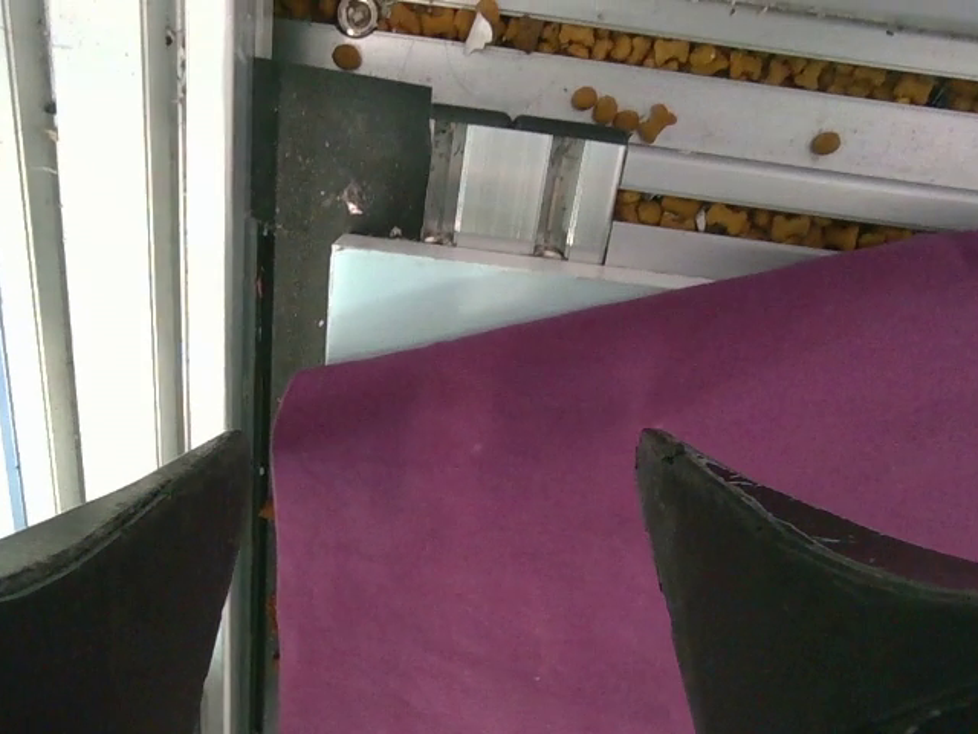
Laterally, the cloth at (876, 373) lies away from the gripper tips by 10.8 cm right.
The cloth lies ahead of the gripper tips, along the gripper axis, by 2.1 cm.
